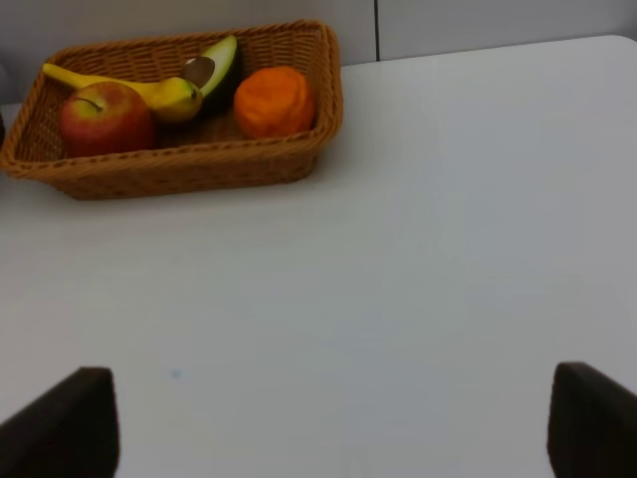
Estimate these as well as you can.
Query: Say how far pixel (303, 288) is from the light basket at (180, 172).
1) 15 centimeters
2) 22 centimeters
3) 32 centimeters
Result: 1)
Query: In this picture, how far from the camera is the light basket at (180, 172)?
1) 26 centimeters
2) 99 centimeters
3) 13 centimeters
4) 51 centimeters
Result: 4)
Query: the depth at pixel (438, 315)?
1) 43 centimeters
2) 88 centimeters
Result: 1)
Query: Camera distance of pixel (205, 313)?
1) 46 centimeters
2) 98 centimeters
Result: 1)
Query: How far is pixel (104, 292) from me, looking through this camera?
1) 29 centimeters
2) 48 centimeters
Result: 2)
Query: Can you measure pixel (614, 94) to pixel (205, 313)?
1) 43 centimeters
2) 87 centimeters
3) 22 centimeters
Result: 1)
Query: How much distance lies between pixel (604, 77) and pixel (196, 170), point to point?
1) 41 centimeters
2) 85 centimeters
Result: 1)
